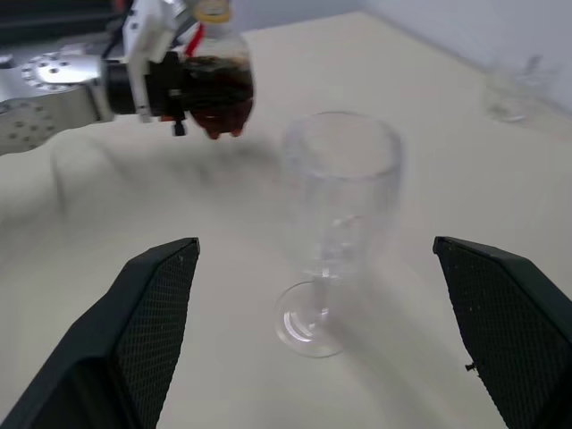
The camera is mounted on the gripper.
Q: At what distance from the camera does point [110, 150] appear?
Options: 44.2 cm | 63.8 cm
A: 44.2 cm
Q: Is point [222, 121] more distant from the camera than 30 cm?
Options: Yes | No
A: Yes
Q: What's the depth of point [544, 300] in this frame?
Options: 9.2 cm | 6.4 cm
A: 6.4 cm
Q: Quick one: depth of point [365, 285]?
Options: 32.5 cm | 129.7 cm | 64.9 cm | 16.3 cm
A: 32.5 cm
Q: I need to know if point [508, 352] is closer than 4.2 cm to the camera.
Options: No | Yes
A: No
